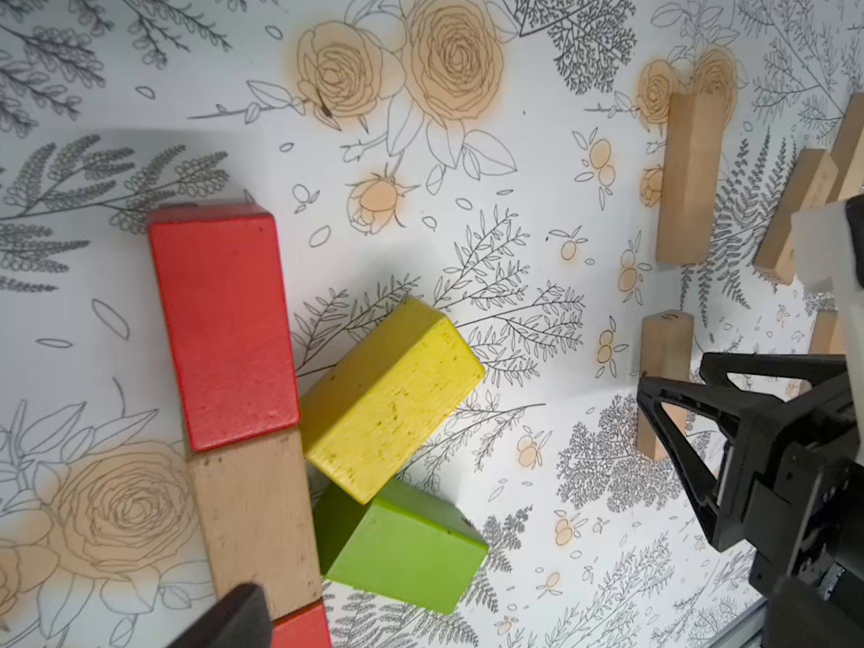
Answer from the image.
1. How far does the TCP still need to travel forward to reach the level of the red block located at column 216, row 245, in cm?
That'd be 6.0cm.
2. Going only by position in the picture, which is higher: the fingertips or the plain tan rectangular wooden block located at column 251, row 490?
In the picture, the plain tan rectangular wooden block located at column 251, row 490 appears higher than the fingertips.
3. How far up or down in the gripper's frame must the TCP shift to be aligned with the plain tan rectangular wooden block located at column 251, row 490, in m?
The up/down move of the end effector in its own frame that lines it up with the plain tan rectangular wooden block located at column 251, row 490 is 0.021m down.
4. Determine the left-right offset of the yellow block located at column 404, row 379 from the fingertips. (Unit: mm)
I'd say 34mm left.
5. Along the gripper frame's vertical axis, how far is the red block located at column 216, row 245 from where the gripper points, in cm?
In the gripper frame, the vertical correction needed to align with the red block located at column 216, row 245 is 4.4cm up.
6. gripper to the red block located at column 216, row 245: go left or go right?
For the red block located at column 216, row 245, it's left.
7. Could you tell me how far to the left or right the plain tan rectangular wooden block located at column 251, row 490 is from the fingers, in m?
0.074m left to line up with the plain tan rectangular wooden block located at column 251, row 490.
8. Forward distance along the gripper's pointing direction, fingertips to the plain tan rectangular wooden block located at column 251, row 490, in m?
Approx. 0.048m.
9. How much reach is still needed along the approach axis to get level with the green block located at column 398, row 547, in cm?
Roughly 6.5cm.
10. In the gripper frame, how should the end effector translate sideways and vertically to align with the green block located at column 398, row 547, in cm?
The alignment correction needed for the green block located at column 398, row 547 in gripper coordinates is 3.9cm left and 6.3cm down.
